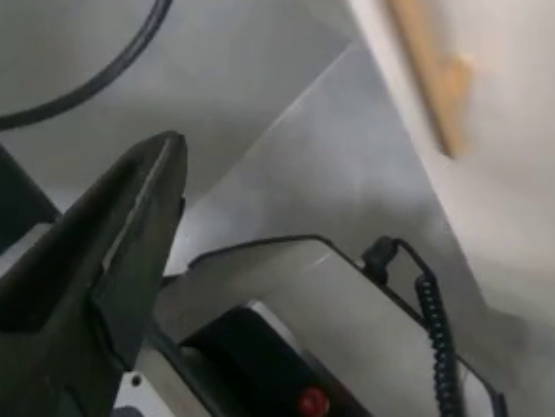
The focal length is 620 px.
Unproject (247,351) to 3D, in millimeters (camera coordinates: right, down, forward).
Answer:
(-27, 144, 652)

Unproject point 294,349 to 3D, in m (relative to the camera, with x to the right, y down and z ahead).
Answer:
(0.020, 0.142, 0.641)

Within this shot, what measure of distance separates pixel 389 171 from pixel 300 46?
240 mm

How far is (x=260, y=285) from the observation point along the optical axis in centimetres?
70.0

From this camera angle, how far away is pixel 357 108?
3.145 feet

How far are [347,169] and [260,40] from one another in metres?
0.232

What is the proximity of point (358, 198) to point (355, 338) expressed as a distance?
32.1 cm

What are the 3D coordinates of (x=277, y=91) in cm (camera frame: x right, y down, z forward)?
(0.3, -18.6, 98.9)

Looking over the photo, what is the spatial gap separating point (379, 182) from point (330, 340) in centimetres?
33.0

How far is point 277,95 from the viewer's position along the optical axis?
995 millimetres

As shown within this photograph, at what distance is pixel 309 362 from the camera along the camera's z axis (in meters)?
0.635

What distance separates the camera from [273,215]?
1.001 meters

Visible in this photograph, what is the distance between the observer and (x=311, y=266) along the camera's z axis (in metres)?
0.695

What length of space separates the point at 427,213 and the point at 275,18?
1.172 feet

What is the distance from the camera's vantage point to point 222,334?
0.671 metres

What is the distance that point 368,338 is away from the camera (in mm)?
640

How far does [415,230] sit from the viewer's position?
0.865 m
